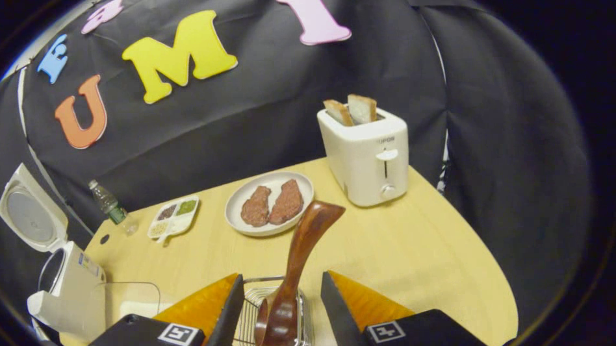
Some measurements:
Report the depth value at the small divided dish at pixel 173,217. around 46.8 cm
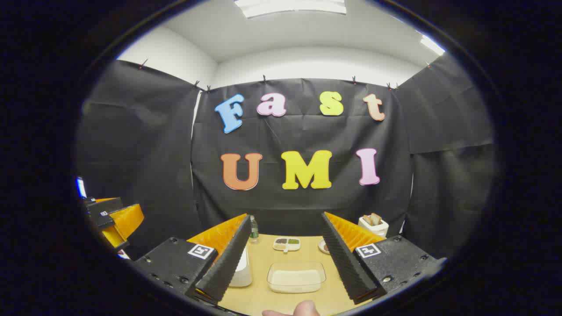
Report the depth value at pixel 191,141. around 101.6 cm
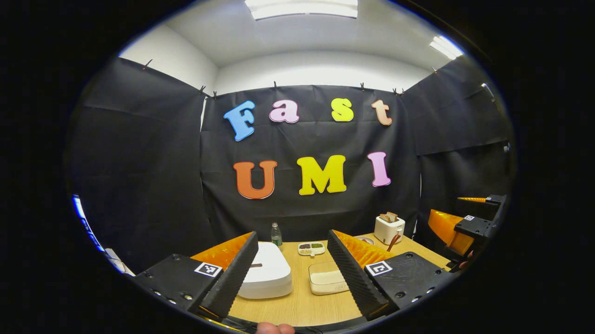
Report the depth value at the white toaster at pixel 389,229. around 61.8 cm
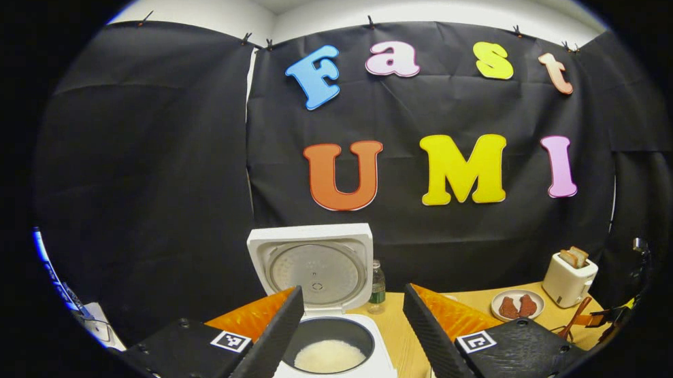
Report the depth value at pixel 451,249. around 73.7 cm
